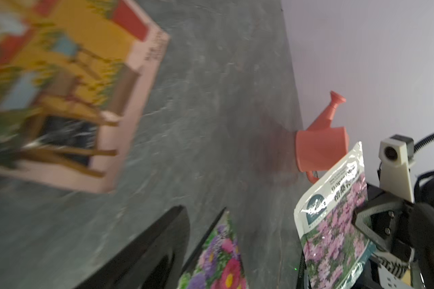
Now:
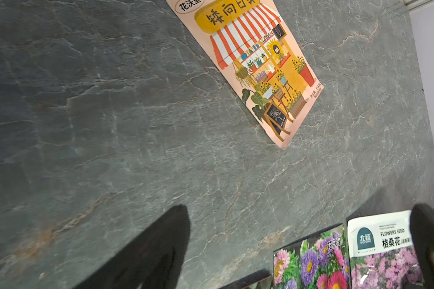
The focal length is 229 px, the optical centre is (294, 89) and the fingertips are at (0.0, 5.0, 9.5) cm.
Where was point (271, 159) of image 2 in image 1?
[82, 221]
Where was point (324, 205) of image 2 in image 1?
[200, 205]
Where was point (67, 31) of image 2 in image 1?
out of view
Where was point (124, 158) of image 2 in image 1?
out of view
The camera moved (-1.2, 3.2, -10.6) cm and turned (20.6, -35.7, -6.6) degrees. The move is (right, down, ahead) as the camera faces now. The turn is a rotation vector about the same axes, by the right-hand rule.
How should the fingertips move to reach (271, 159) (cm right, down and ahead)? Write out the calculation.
In image 1: (82, 221)
Lens distortion: small
With the camera's turn undone = (82, 221) rotated by (-20.6, 35.7, 6.6) degrees = (229, 272)
Disparity in y = 272 - 159 = 113 px
Pixels from centre = 272 - 89 = 183 px
Depth = (focal length * move down - pixels from centre * move ahead) / disparity = (229 * 3.2 - 183 * (-10.6)) / 113 = (732.8 - (-1939.8)) / 113 = 2672.6 / 113 = 23.7 cm
Right of the camera ~ -2.4 cm
Down from the camera ~ 6.8 cm
Offset = (right, down, depth) - fingertips = (-2.4, 6.8, 23.7) - (0.0, 5.0, 9.5) = (-2.4, 1.8, 14.2) cm
Is that point where the fingertips would close? no
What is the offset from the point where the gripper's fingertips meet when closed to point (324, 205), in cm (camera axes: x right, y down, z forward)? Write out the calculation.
In image 1: (200, 205)
Lens distortion: small
With the camera's turn undone = (200, 205) rotated by (-20.6, 35.7, 6.6) degrees = (324, 315)
Disparity in y = 315 - 205 = 110 px
Pixels from centre = 315 - 89 = 226 px
Depth = (focal length * move down - pixels from centre * move ahead) / disparity = (229 * 3.2 - 226 * (-10.6)) / 110 = (732.8 - (-2395.6)) / 110 = 3128.4 / 110 = 28.4 cm
Right of the camera ~ 3.6 cm
Down from the camera ~ 13.6 cm
Offset = (right, down, depth) - fingertips = (3.6, 13.6, 28.4) - (0.0, 5.0, 9.5) = (3.6, 8.6, 18.9) cm
Is that point where the fingertips would close? no
